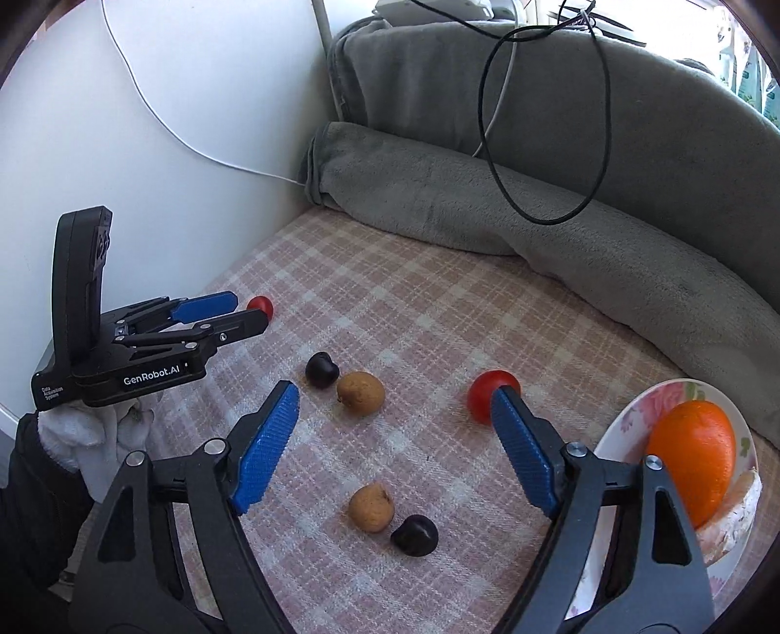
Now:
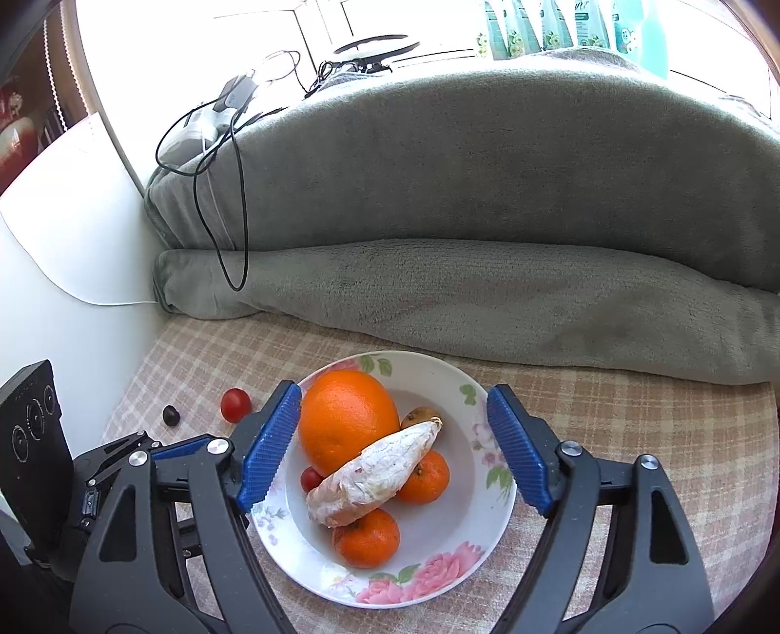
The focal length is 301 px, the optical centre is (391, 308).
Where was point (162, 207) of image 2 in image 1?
[366, 64]
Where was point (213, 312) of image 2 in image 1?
[415, 228]
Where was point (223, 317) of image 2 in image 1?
[428, 240]
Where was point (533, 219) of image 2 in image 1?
out of view
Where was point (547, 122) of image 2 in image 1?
out of view
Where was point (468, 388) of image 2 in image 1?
[746, 441]
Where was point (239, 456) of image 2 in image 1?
on the gripper
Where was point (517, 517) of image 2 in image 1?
out of view
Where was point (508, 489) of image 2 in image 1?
out of view
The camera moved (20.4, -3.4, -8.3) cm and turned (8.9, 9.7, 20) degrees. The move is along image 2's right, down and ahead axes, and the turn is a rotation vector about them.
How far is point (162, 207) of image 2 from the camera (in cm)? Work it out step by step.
In image 1: (366, 64)
Lens distortion: too large to triangulate
Depth by eye: about 34.2 cm
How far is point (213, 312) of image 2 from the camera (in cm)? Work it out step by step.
In image 1: (415, 228)
Lens distortion: too large to triangulate
Depth by eye: about 36.6 cm
